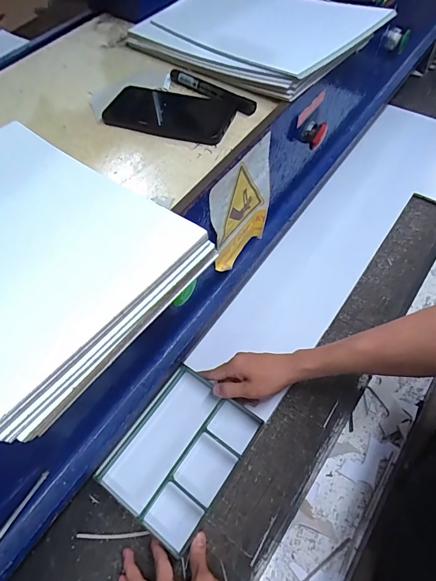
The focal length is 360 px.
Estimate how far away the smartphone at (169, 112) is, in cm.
46.1
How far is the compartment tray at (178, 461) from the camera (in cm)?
54.4
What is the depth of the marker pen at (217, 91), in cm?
48.3
